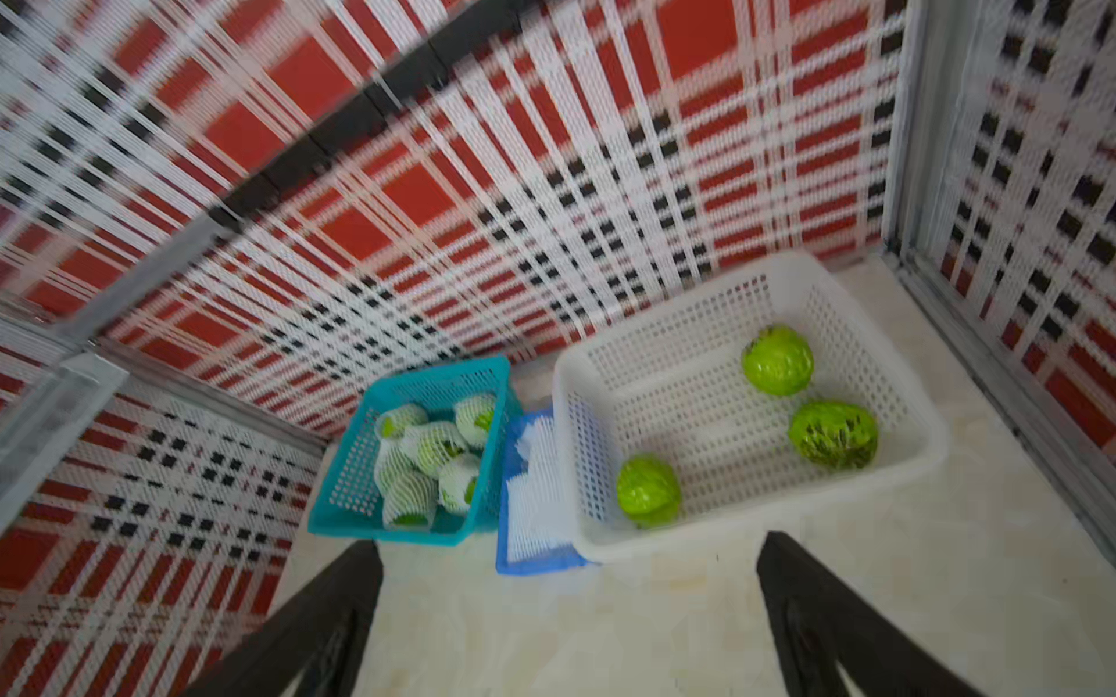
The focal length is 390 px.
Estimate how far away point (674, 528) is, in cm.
36.7
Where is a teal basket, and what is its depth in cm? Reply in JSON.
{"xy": [346, 512], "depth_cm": 67.7}
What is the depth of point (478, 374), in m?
0.66
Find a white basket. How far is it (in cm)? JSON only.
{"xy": [653, 388], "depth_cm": 57.1}
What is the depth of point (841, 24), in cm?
39.0
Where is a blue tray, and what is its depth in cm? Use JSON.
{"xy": [564, 557], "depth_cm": 44.9}
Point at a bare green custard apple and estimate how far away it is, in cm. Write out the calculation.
Pixel: (834, 431)
Edges: (824, 466), (844, 403)
Span in the image = √((844 − 824)² + (466 − 403)²) = 66 px
Physical span ≈ 6.2 cm
Distance = focal length × physical span ÷ span in the image = 390 × 6.2 ÷ 66 = 36.6 cm
